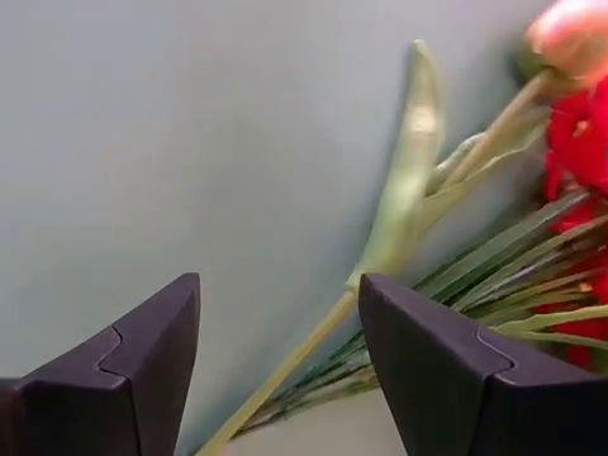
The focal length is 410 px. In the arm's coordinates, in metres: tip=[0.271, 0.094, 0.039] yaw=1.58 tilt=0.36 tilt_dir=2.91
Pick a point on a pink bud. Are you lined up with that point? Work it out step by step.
Pink bud: pixel (589, 32)
Where the gripper would land: (267, 271)
Offset right in the picture ≈ 0.116 m
Offset up in the picture ≈ 0.089 m
Picture right, in the arm's axes = (cos(yaw), sin(yaw)) = (cos(1.58), sin(1.58)) = (-0.009, 1.000)
Picture up, in the arm's axes = (-sin(yaw), cos(yaw)) = (-1.000, -0.009)
Move = offset right × picture right + offset up × picture up = 0.116 × (-0.009, 1.000) + 0.089 × (-1.000, -0.009) = (-0.090, 0.115) m
New position = tip + move = (0.271, 0.094) + (-0.090, 0.115) = (0.181, 0.209) m
Length of the move = √((-0.090)² + 0.115²) = 0.146 m
Lined up (within 0.02 m)? 0.146 ≥ 0.02, so no
